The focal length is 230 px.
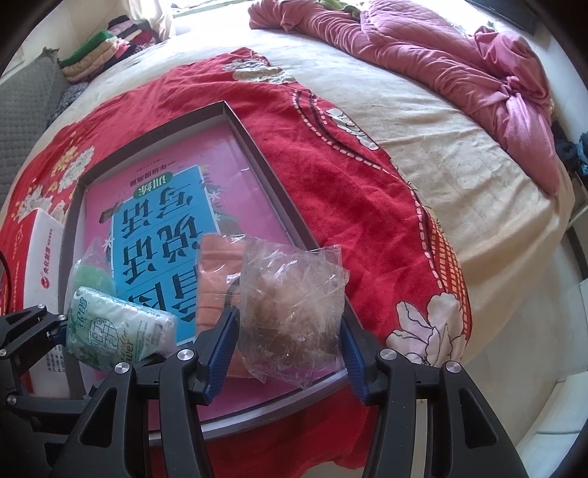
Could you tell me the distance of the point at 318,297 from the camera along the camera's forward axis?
0.298ft

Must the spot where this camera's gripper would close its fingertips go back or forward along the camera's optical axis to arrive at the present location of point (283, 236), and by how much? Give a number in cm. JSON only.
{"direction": "forward", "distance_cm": 4.5}

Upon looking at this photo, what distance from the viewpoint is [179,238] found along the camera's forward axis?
17.6 centimetres

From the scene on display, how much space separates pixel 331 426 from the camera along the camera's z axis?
0.114 m

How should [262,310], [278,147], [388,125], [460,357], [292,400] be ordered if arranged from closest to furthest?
[262,310] → [292,400] → [460,357] → [278,147] → [388,125]

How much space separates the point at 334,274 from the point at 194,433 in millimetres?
79

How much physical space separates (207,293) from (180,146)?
0.195 meters

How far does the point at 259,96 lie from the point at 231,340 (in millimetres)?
300

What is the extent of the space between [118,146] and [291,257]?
0.369 meters

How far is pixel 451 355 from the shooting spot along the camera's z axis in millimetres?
136

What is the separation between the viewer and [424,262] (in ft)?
0.500

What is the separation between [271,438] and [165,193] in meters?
0.230

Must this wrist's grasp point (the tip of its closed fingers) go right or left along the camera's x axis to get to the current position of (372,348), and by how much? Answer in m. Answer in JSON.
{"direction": "right", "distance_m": 0.029}

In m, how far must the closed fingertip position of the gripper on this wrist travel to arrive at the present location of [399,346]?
0.077

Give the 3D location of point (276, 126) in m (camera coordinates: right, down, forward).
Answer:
(-0.015, -0.144, 0.233)

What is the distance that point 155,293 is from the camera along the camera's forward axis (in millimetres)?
156

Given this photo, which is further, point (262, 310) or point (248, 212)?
point (248, 212)

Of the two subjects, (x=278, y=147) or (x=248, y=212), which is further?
(x=278, y=147)

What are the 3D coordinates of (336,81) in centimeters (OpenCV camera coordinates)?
(8.2, -29.8, 30.9)

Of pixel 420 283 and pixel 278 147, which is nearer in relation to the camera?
pixel 420 283

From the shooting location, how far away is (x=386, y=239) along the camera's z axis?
6.53 inches

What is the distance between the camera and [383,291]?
150mm

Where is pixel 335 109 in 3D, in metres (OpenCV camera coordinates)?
(0.056, -0.174, 0.235)

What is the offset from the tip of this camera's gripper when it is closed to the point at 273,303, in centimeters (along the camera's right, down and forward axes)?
(-0.8, -1.6, -4.2)

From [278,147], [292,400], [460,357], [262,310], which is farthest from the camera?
[278,147]

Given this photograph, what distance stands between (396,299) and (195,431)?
0.147 m

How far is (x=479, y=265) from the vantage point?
6.13 inches
